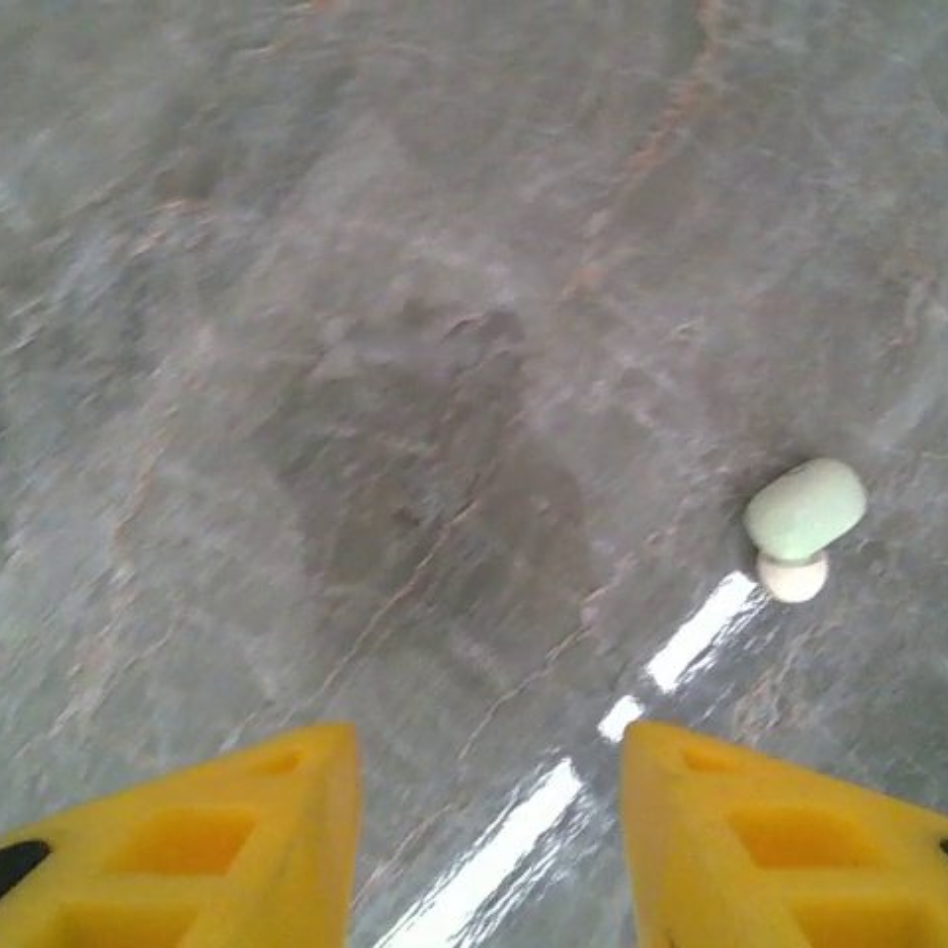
### For a two-finger grasp, how wide is the whitish pebble-shaped plastic earbud?
0.6 inches.

### Measure longest side of the whitish pebble-shaped plastic earbud.
1.0 inches.

### If I'm looking through this camera, how far away is the whitish pebble-shaped plastic earbud?
5.4 inches.

